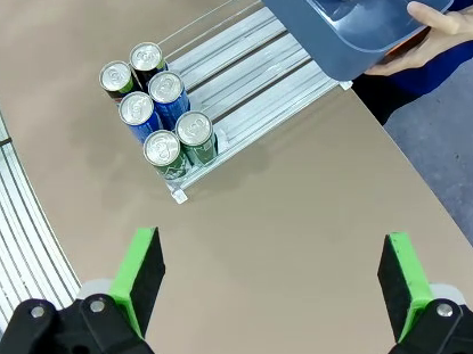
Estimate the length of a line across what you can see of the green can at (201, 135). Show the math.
True span ≈ 4.6 cm
Edge pixels: (183, 145), (212, 130)
Span in the image = √((212 - 183)² + (145 - 130)²) = 33 px
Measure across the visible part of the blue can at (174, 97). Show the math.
True span ≈ 4.8 cm
Edge pixels: (155, 105), (186, 93)
Span in the image = √((186 - 155)² + (105 - 93)²) = 33 px
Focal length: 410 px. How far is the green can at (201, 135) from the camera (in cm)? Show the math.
Depth = focal length · true span / span in the image = 410 · 4.6 / 33 = 57.2 cm
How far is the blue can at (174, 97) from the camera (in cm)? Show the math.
Depth = focal length · true span / span in the image = 410 · 4.8 / 33 = 59.6 cm
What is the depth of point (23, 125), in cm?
70.4
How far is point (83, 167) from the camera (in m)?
0.683
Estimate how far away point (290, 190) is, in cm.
68.5
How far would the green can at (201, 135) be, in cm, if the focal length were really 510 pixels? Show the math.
Depth = focal length · true span / span in the image = 510 · 4.6 / 33 = 71.1 cm
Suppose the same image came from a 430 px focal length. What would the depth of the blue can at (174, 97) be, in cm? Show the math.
Depth = focal length · true span / span in the image = 430 · 4.8 / 33 = 62.5 cm
